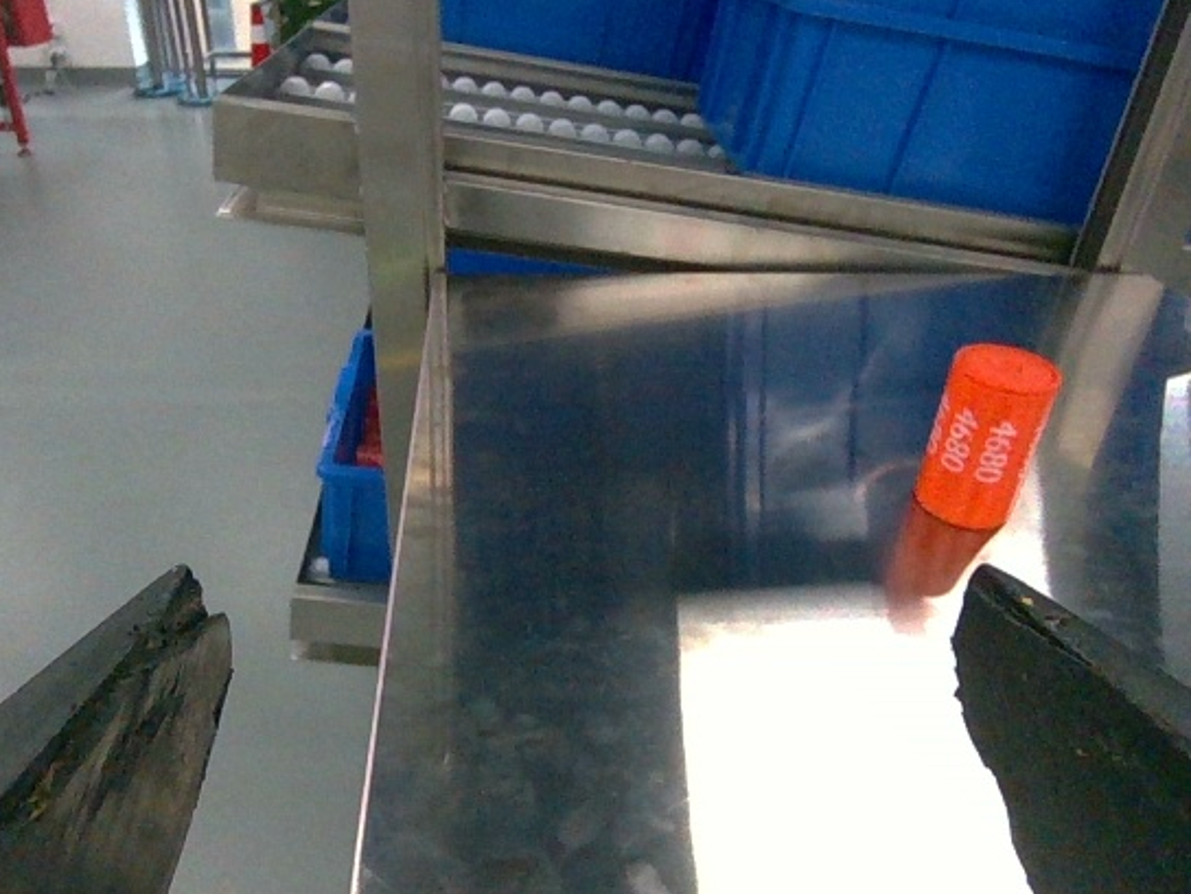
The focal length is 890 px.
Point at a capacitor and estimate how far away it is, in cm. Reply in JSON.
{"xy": [986, 437], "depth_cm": 42.1}
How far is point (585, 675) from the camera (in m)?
0.363
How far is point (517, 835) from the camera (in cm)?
30.0
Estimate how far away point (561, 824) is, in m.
0.304
